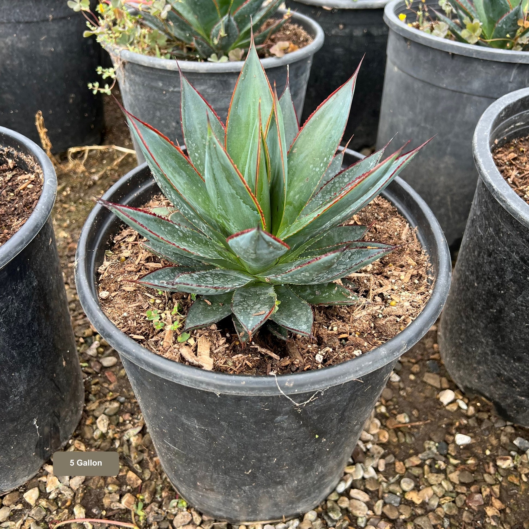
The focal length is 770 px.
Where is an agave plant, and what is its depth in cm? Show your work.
Position in the image: (259, 205)
Endpoints: (243, 341), (254, 47)
Apparent size = sqrt((254 - 243)^2 + (341 - 47)^2) = 294 px
Physical size ≈ 22.0 cm
Depth = focal length * physical size / apparent size = 770 * 22.0 / 294 = 57.6 cm
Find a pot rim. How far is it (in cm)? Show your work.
Position in the image: (263, 382)
Endpoints: (96, 326), (435, 321)
Apparent size = sqrt((435 - 96)^2 + (326 - 321)^2) = 339 px
Physical size ≈ 24.4 cm
Depth = focal length * physical size / apparent size = 770 * 24.4 / 339 = 55.4 cm
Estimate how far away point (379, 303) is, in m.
0.630
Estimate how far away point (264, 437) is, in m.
0.602
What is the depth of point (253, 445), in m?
0.609
